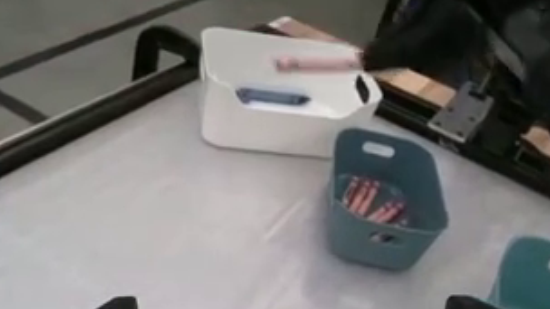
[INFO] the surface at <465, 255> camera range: 61.6 cm
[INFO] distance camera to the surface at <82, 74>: 204.4 cm
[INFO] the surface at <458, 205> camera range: 69.3 cm
